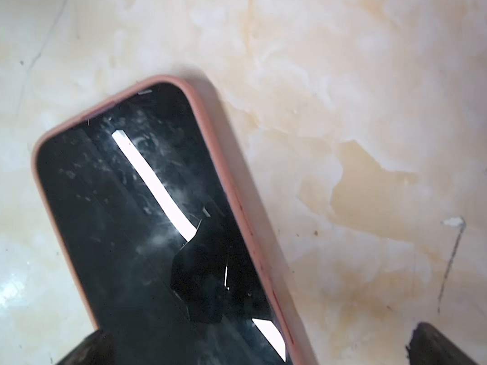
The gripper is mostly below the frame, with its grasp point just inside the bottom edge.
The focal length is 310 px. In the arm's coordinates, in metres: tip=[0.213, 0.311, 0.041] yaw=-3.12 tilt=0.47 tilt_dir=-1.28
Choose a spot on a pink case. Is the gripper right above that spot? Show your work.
Pink case: pixel (258, 260)
Going straight down, the gripper lands at: (264, 310)
Offset right in the image ≈ -0.002 m
Offset up in the image ≈ 0.018 m
Image right, in the arm's axes = (cos(yaw), sin(yaw)) = (cos(-3.12), sin(-3.12)) = (-1.000, -0.022)
Image up, in the arm's axes = (-sin(yaw), cos(yaw)) = (0.022, -1.000)
Move = offset right × image right + offset up × image up = -0.002 × (-1.000, -0.022) + 0.018 × (0.022, -1.000) = (0.002, -0.018) m
New position = tip + move = (0.213, 0.311) + (0.002, -0.018) = (0.215, 0.293) m
Distance to move = √(0.002² + (-0.018)²) = 0.018 m
Lined up (within 0.02 m)? 0.018 < 0.02, so yes
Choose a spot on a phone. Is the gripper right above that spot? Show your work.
Phone: pixel (177, 268)
Going straight down, the gripper lands at: (264, 310)
Offset right in the image ≈ -0.034 m
Offset up in the image ≈ 0.014 m
Image right, in the arm's axes = (cos(yaw), sin(yaw)) = (cos(-3.12), sin(-3.12)) = (-1.000, -0.022)
Image up, in the arm's axes = (-sin(yaw), cos(yaw)) = (0.022, -1.000)
Move = offset right × image right + offset up × image up = -0.034 × (-1.000, -0.022) + 0.014 × (0.022, -1.000) = (0.034, -0.013) m
New position = tip + move = (0.213, 0.311) + (0.034, -0.013) = (0.247, 0.298) m
Distance to move = √(0.034² + (-0.013)²) = 0.036 m
Lined up (within 0.02 m)? 0.036 ≥ 0.02, so no
